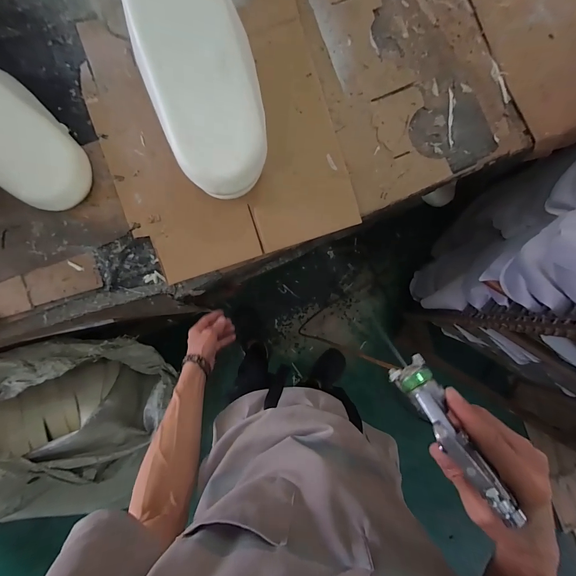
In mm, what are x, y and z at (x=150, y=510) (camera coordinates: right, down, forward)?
(-172, 279, 396)

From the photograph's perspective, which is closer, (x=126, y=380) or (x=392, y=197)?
(x=392, y=197)

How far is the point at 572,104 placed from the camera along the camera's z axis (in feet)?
2.647

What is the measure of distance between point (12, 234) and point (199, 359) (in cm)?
52.4

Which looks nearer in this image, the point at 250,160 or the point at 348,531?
the point at 348,531

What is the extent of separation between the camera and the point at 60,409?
1.002m

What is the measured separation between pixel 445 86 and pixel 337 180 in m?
0.385

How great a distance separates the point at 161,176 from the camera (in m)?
0.721

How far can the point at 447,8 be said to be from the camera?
79.3cm

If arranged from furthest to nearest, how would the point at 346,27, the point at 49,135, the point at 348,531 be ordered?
the point at 346,27, the point at 49,135, the point at 348,531

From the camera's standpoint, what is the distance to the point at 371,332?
1.477 meters

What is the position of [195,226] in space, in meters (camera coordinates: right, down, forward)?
(-0.215, -0.142, 0.735)

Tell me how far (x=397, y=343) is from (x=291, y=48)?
114.5 cm

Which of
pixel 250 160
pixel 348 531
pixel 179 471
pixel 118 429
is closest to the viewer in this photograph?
pixel 348 531

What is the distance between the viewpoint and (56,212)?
0.703 meters

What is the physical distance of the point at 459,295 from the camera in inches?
40.38

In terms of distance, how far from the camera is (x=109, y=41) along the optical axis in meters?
0.700

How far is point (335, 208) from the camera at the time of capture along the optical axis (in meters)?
0.733

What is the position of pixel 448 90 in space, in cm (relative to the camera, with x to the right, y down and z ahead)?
(40.1, -49.3, 78.7)

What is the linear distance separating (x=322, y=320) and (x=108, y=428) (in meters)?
0.925

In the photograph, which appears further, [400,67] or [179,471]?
[400,67]

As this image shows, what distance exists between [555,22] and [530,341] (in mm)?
820

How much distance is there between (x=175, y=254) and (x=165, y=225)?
2.70 inches
